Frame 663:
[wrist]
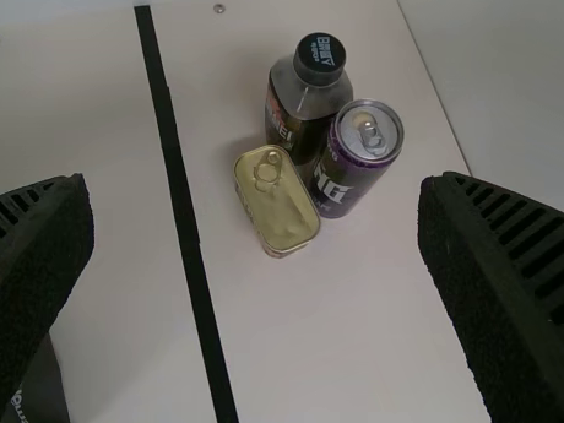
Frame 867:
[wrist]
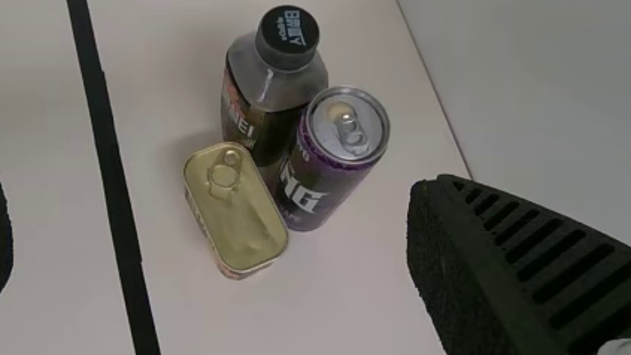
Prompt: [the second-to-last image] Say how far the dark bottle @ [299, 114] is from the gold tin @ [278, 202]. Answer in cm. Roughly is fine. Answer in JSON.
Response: {"value_cm": 9}

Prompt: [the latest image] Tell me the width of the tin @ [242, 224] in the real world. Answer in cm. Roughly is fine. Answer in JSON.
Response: {"value_cm": 6}

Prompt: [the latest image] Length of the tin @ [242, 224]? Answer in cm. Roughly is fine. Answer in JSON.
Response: {"value_cm": 10}

